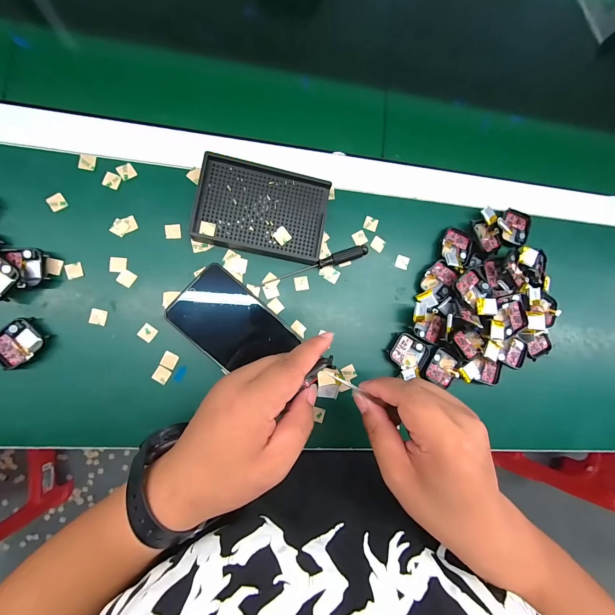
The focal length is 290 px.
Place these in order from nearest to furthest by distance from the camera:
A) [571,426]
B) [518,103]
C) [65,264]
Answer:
[65,264] → [571,426] → [518,103]

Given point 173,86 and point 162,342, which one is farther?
point 173,86

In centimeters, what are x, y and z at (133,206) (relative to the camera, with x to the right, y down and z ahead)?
(-18.6, -10.8, 30.9)

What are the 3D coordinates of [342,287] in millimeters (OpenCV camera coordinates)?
(41, -23, 334)

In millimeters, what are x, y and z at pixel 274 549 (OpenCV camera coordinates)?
(-23, 170, 203)

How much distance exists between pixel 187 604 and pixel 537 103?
1.470 m

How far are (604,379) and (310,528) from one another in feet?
1.408

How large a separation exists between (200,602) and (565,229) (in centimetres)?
53.2

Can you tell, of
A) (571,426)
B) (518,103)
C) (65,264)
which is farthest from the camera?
(518,103)

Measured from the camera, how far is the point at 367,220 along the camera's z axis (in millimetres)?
343

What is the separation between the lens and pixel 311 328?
32.9cm

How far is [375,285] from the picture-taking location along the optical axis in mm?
340

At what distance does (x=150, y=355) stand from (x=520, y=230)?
0.459 m

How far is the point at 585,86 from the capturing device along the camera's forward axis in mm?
881

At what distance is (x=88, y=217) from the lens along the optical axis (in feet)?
0.995

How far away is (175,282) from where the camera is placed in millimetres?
310

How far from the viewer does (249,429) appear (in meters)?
0.183

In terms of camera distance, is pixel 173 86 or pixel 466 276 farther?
pixel 173 86

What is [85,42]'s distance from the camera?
335 millimetres

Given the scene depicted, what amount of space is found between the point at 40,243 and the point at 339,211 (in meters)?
0.314

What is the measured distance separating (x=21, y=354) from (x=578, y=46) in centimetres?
147.3

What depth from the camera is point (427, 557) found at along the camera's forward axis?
0.710 ft

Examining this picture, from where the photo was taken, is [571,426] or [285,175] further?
[571,426]
